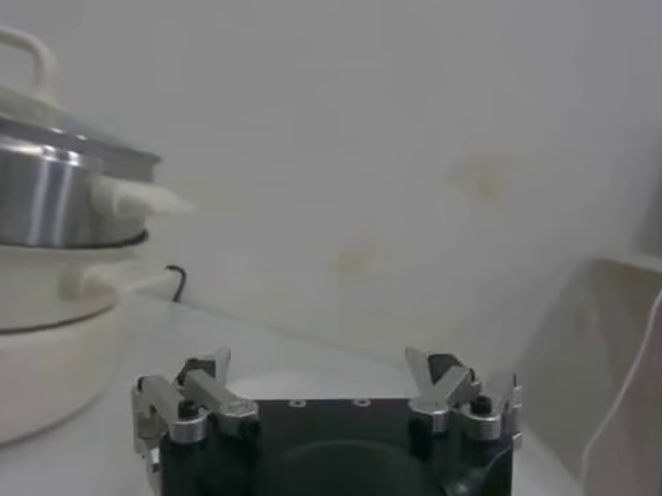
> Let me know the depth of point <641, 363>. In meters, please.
0.574 m
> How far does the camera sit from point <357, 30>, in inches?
26.0 in
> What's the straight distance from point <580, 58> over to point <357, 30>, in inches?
13.4 in
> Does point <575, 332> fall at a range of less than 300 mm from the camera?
No
